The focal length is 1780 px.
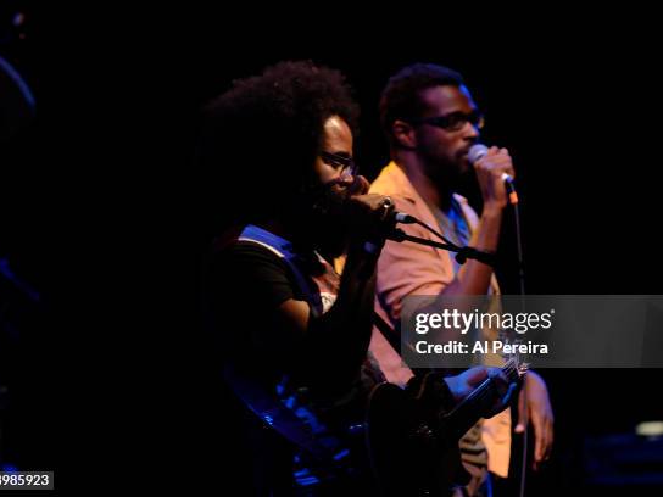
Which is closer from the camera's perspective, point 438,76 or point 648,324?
point 438,76

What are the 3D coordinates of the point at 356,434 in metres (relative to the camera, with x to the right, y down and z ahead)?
(0.06, 0.44, 4.21)

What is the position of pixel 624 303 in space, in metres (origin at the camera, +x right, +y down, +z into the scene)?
(1.38, 0.26, 8.33)

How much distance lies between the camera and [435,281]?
19.0ft

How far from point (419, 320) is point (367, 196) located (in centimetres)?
134

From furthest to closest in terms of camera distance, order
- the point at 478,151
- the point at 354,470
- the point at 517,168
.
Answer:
the point at 517,168, the point at 478,151, the point at 354,470

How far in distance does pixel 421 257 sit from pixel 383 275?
140mm

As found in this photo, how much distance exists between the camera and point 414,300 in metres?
5.69

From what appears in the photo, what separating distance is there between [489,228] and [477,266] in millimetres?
371

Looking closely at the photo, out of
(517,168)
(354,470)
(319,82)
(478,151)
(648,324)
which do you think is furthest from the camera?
(517,168)

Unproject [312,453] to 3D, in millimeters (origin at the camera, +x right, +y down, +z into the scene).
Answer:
(-45, 492, 4254)

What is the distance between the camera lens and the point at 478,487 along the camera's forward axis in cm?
532

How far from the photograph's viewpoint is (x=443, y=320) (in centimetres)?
557

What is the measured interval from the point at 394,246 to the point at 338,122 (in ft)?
2.87

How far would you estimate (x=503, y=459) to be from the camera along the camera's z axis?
5.70 meters

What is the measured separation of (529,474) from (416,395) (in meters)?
1.73

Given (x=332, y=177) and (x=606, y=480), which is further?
(x=606, y=480)

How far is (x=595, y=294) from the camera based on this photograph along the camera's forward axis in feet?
31.1

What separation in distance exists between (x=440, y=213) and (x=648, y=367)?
2540 millimetres

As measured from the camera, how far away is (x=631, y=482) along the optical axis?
8.84 metres

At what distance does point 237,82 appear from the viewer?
18.4 ft

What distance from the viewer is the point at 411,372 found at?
553 centimetres

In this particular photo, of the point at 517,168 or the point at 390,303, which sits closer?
the point at 390,303
